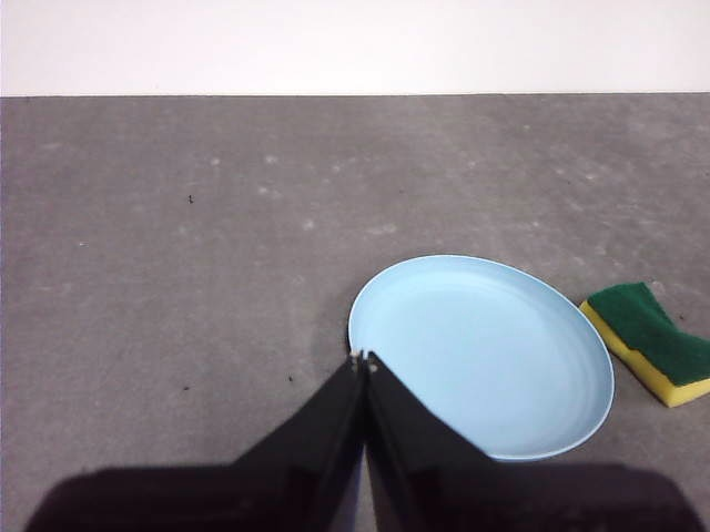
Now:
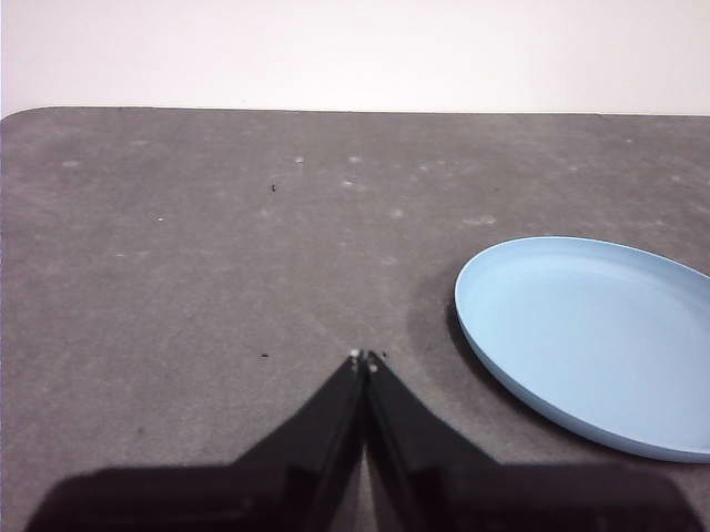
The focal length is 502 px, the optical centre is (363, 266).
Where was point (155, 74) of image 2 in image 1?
[61, 62]
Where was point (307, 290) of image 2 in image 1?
[224, 317]
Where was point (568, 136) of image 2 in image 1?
[472, 124]
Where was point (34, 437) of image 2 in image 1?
out of view
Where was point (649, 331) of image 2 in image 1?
[506, 341]
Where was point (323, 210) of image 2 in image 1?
[239, 223]
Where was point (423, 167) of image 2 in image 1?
[335, 167]
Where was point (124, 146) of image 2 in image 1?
[36, 152]
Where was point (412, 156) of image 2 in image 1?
[325, 154]
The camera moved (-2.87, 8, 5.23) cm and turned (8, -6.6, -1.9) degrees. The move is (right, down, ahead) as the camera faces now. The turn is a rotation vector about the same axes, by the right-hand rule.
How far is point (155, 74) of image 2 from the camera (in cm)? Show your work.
In image 1: (61, 62)
Lens distortion: small
Without the rotation = (61, 62) rotated by (-8, 6.6, 1.9) degrees = (151, 141)
Shift in y = 141 - 74 = 67 px
Pixels from centre = 141 - 266 = -125 px
Depth = (focal length * move down - pixels from centre * move ahead) / shift = (502 * 8 - (-125) * 5.23) / 67 = (4016 - (-653.75)) / 67 = 4669.75 / 67 = 69.7 cm
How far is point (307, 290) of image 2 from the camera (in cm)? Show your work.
In image 1: (224, 317)
Lens distortion: small
Without the rotation = (224, 317) rotated by (-8, 6.6, 1.9) degrees = (279, 383)
Shift in y = 383 - 290 = 93 px
Pixels from centre = 383 - 266 = 117 px
Depth = (focal length * move down - pixels from centre * move ahead) / shift = (502 * 8 - 117 * 5.23) / 93 = (4016 - 611.91) / 93 = 3404.09 / 93 = 36.6 cm
